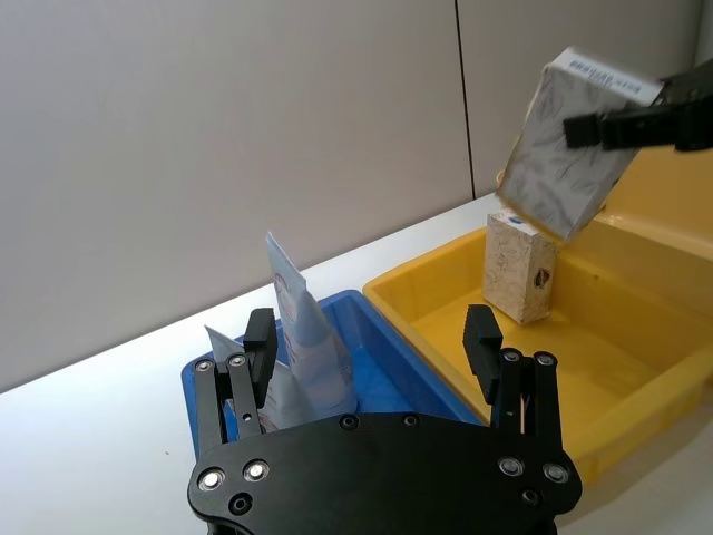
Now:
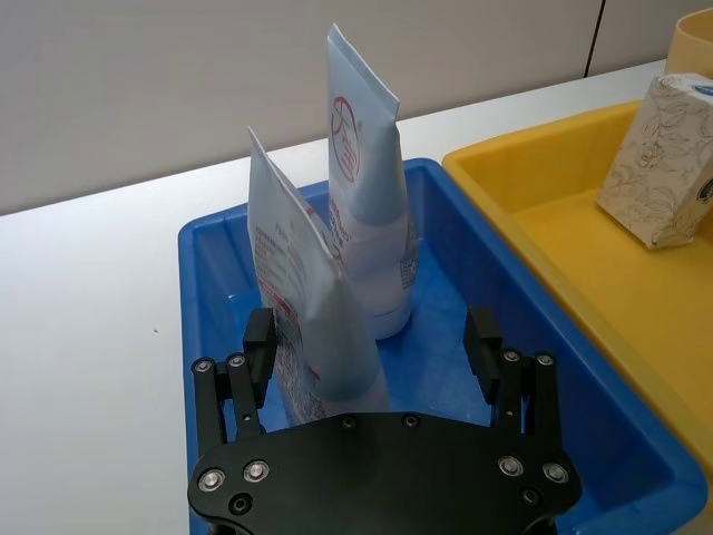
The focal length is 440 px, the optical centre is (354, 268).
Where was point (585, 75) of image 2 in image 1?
[473, 197]
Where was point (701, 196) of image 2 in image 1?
[537, 285]
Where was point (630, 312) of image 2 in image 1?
hidden
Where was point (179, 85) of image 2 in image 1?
[166, 260]
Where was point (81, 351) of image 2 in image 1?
[110, 480]
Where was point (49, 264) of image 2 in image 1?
[73, 416]
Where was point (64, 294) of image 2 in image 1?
[89, 438]
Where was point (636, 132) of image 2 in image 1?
[489, 248]
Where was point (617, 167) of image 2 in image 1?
[487, 272]
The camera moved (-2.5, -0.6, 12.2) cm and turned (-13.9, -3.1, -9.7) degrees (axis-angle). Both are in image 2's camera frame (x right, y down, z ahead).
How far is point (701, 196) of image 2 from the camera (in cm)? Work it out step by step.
Same point in image 1: (537, 285)
Lens distortion: small
With the camera's turn undone = (537, 285) rotated by (13.9, 3.1, 9.7) degrees = (571, 211)
Parallax in x = 571 - 701 = -130 px
Pixels from centre = 571 - 354 = 217 px
Depth = (focal length * move right - pixels from centre * move ahead) / parallax = (440 * (-2.5) - 217 * 12.2) / (-130) = (-1100 - 2647.4) / (-130) = -3747.4 / (-130) = 28.8 cm
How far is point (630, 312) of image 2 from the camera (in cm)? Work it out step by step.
Same point in image 1: hidden, so can't triangulate
Estimated depth: about 28.0 cm
